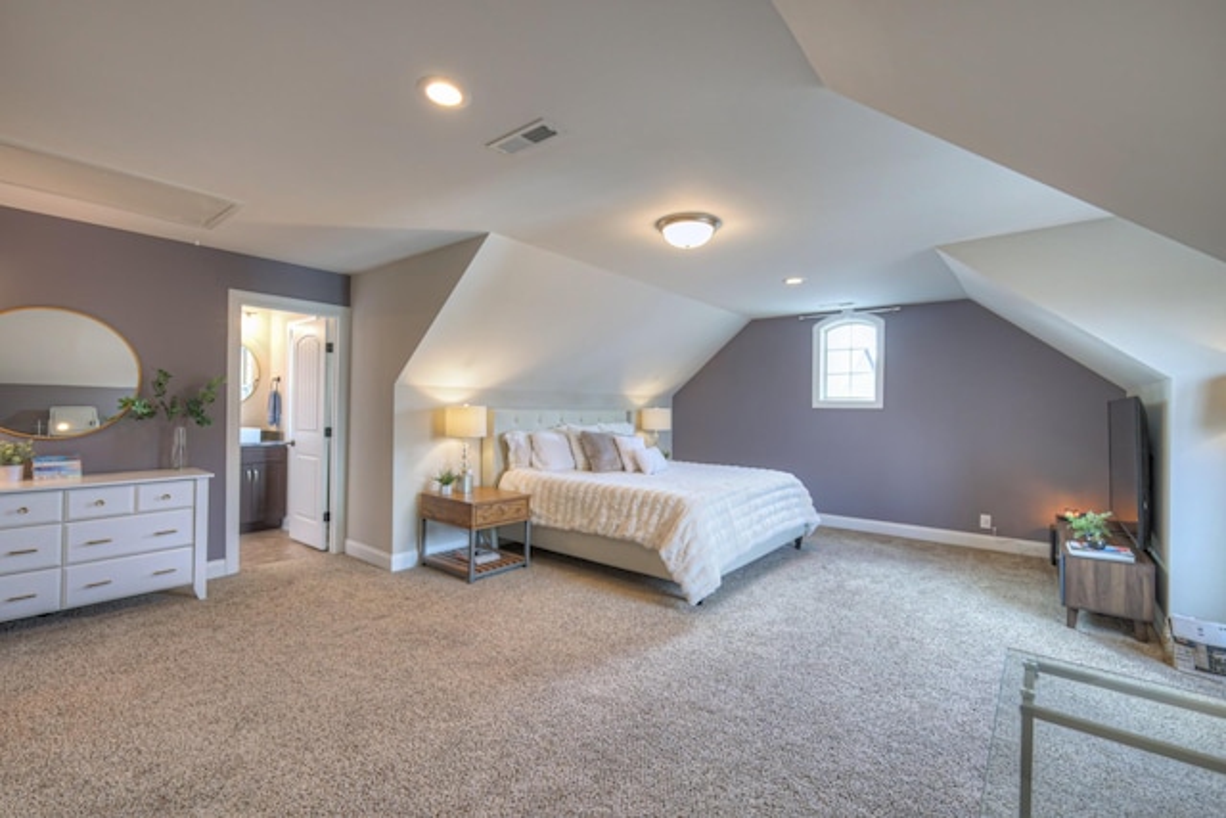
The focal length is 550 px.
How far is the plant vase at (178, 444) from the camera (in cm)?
382.0
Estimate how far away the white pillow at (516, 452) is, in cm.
488.3
